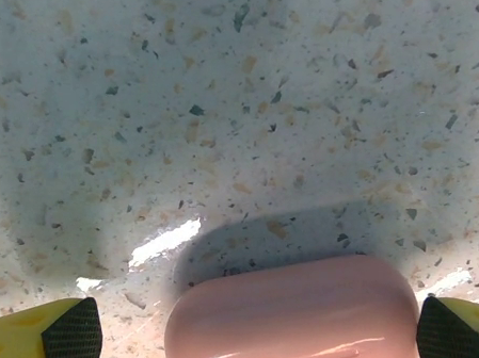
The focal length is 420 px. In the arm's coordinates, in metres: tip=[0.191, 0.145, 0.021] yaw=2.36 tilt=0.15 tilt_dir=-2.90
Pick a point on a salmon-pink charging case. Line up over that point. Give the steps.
Salmon-pink charging case: at (310, 339)
Where the gripper would land: (258, 320)
Gap right in the picture ≈ 0.011 m
Gap up in the picture ≈ -0.004 m
Picture right, in the arm's axes = (cos(yaw), sin(yaw)) = (cos(2.36), sin(2.36)) = (-0.710, 0.704)
Picture up, in the arm's axes = (-sin(yaw), cos(yaw)) = (-0.704, -0.710)
Move = gap right * picture right + gap up * picture up = 0.011 * (-0.710, 0.704) + (-0.004) * (-0.704, -0.710) = (-0.005, 0.011) m
Goal = tip + move = (0.191, 0.145) + (-0.005, 0.011) = (0.186, 0.156) m
Distance to move = sqrt((-0.005)^2 + 0.011^2) = 0.012 m
Lined up before moving (within 0.02 m)? 0.012 < 0.02, so yes
